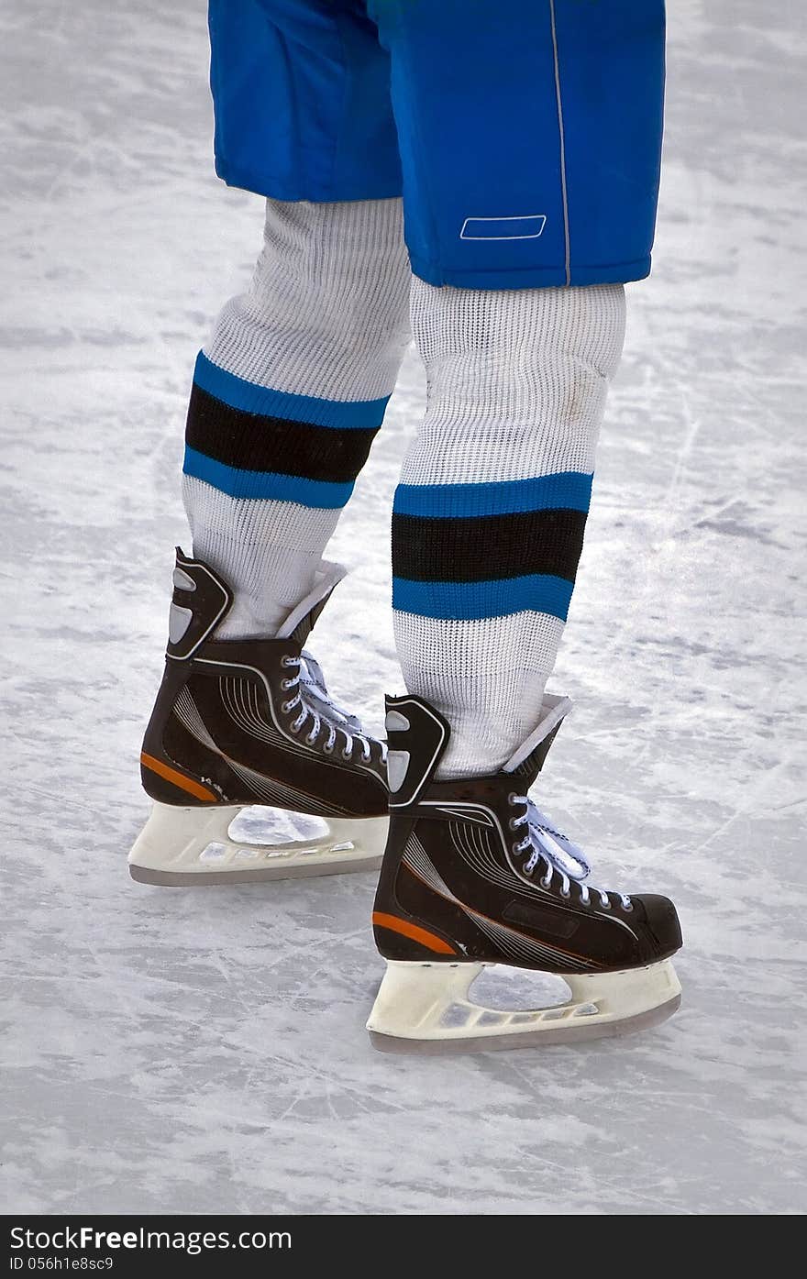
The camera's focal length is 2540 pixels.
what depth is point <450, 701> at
around 7.5 ft
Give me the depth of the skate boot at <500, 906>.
around 7.7 ft
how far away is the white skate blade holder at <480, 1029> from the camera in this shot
around 7.7 ft
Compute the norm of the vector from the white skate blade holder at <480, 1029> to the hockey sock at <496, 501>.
around 1.6 ft
